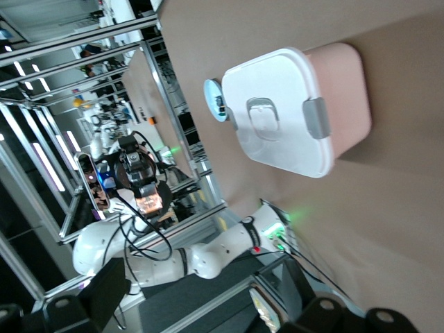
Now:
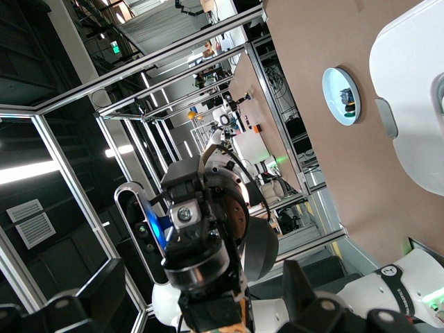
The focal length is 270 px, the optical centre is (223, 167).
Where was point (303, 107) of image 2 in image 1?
[192, 105]
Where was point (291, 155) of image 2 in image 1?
[183, 145]
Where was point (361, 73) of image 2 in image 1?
hidden
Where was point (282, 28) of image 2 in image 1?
[173, 40]
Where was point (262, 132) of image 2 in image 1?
[157, 124]
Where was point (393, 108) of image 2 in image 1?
[234, 114]
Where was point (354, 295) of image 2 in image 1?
[225, 238]
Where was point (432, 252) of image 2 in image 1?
[271, 205]
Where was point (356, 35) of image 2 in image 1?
[223, 61]
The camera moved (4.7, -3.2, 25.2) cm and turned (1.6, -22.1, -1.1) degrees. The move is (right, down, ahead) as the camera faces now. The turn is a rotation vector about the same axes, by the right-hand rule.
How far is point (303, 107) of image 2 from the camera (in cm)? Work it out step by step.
Same point in image 1: (192, 105)
Lens distortion: small
Corrected for the turn = (192, 105) rotated by (-1.6, 22.1, 1.1) degrees = (299, 112)
Shift in y = 112 - 107 = 5 px, too small to triangulate
Depth by eye ≈ 122.0 cm
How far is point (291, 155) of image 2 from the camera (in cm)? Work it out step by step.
Same point in image 1: (183, 145)
Lens distortion: small
Corrected for the turn = (183, 145) rotated by (-1.6, 22.1, 1.1) degrees = (289, 153)
Shift in x = 289 - 291 = -2 px, too small to triangulate
Depth by eye ≈ 200.0 cm
